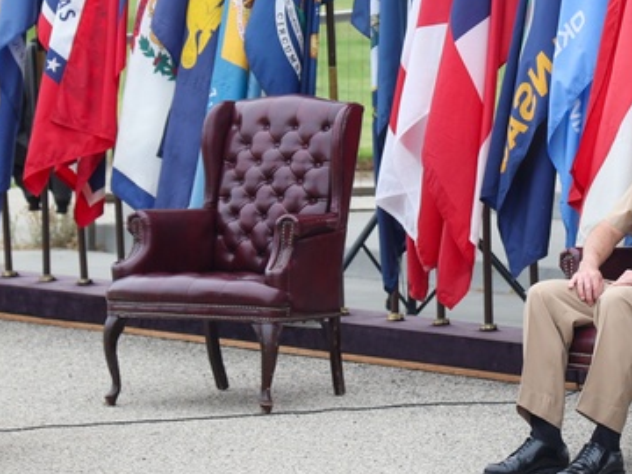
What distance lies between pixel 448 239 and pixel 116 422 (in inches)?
60.4

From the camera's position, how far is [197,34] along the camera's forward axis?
9885mm

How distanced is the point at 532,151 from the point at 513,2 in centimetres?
65

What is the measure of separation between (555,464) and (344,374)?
2195mm

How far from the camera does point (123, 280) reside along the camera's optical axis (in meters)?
8.83

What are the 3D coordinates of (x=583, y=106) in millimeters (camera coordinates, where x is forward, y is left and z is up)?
(8531, -997, 487)

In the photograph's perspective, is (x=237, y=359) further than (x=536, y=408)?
Yes

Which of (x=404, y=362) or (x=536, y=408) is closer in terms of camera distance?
(x=536, y=408)

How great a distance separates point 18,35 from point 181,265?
196cm

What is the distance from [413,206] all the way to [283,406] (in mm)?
977

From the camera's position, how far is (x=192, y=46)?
9904 millimetres

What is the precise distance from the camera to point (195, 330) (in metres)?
9.54

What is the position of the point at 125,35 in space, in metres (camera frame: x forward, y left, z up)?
(10.51, 0.87, 0.91)

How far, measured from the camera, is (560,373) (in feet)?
23.8

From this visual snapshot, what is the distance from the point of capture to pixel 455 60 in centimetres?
890

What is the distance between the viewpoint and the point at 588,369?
23.9 feet

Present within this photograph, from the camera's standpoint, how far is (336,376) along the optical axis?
893cm

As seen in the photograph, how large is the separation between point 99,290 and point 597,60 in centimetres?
312

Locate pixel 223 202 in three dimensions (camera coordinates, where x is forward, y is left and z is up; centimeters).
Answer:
(933, 37, 14)

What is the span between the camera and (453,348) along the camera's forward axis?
9289 mm
